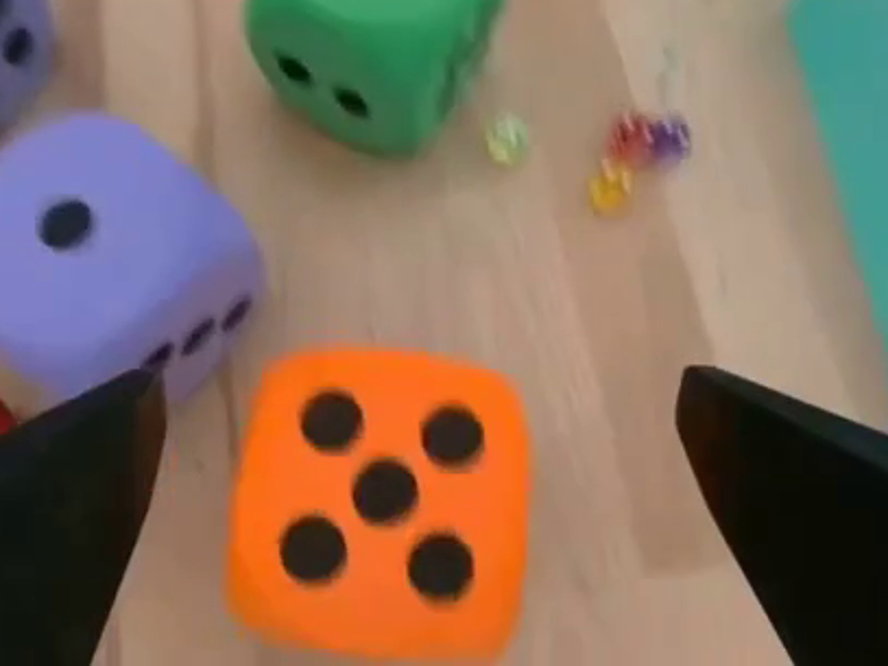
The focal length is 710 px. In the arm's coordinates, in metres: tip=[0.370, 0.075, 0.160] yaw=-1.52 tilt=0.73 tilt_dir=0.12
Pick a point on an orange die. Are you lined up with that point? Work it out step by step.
Orange die: pixel (382, 503)
Where the gripper would land if lowered straight down: (410, 461)
Gap right in the picture: about -0.008 m
Gap up in the picture: about -0.011 m
Picture right, in the arm's axes = (cos(yaw), sin(yaw)) = (cos(-1.52), sin(-1.52)) = (0.051, -0.999)
Picture up, in the arm's axes = (-sin(yaw), cos(yaw)) = (0.999, 0.051)
Move = gap right * picture right + gap up * picture up = -0.008 * (0.051, -0.999) + (-0.011) * (0.999, 0.051) = (-0.011, 0.007) m
New position = tip + move = (0.370, 0.075) + (-0.011, 0.007) = (0.359, 0.082) m
Length of the move = sqrt((-0.011)^2 + 0.007^2) = 0.013 m
Lined up (within 0.02 m)? 0.013 < 0.02, so yes
